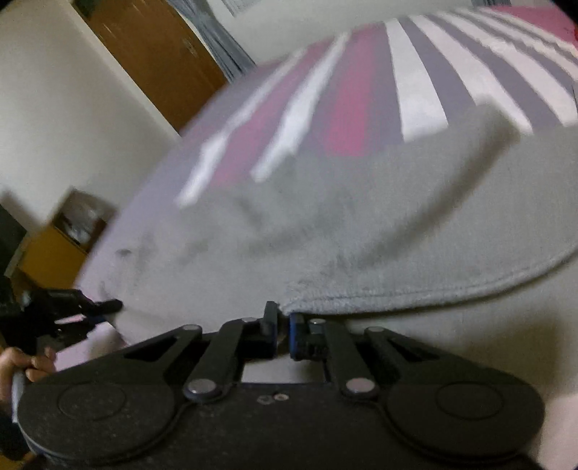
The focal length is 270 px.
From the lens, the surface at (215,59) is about 1.5 m away.
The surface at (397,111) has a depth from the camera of 0.3 m.
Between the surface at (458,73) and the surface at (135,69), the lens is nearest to the surface at (458,73).
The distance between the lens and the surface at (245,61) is 1.6 m.
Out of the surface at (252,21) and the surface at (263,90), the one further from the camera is the surface at (252,21).
